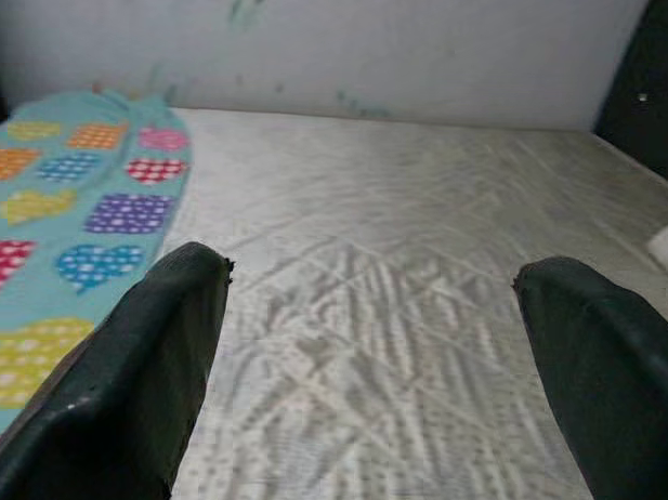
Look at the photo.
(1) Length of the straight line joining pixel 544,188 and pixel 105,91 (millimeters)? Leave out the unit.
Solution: 1226
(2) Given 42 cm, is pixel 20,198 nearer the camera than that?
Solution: no
